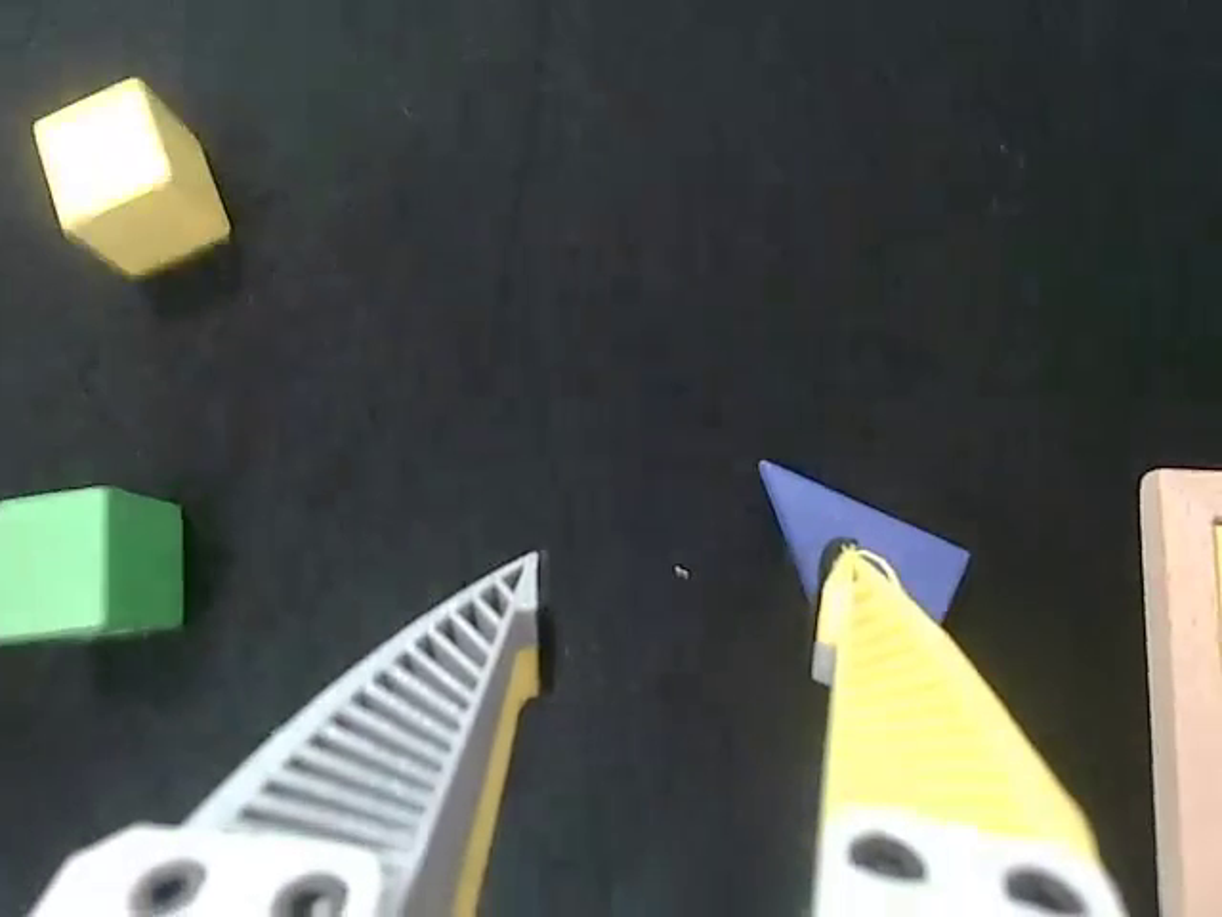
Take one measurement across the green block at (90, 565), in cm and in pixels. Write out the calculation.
True size: about 3.1 cm
Opposite edges: (87, 487), (94, 636)
Apparent size = sqrt((94 - 87)^2 + (636 - 487)^2) = 149 px
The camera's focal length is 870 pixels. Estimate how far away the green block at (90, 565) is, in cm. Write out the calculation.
Depth = focal length * true size / apparent size = 870 * 3.1 / 149 = 18.1 cm
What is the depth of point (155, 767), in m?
0.200
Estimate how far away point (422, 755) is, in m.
0.090
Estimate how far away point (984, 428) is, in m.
0.194
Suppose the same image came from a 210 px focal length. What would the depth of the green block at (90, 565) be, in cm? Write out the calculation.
Depth = focal length * true size / apparent size = 210 * 3.1 / 149 = 4.4 cm
